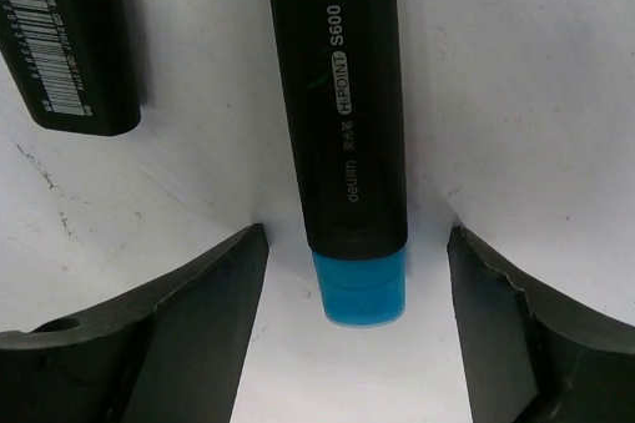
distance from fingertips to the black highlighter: 6 centimeters.
